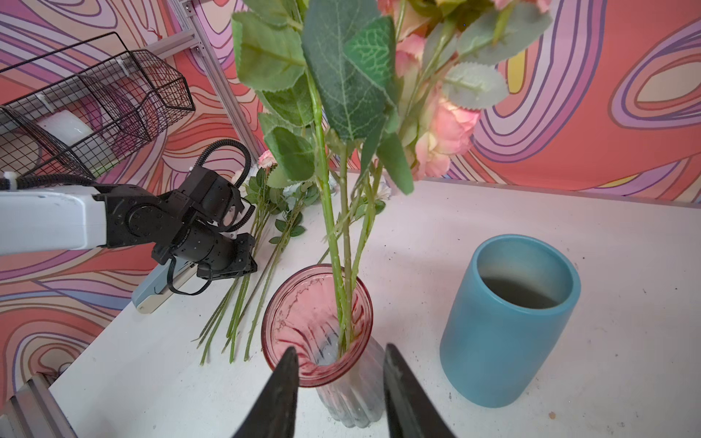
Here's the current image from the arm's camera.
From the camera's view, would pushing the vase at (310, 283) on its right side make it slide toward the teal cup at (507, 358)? No.
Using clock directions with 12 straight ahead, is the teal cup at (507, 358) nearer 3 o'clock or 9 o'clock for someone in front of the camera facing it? 9 o'clock.
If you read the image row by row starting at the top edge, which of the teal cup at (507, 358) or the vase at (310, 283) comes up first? The vase.
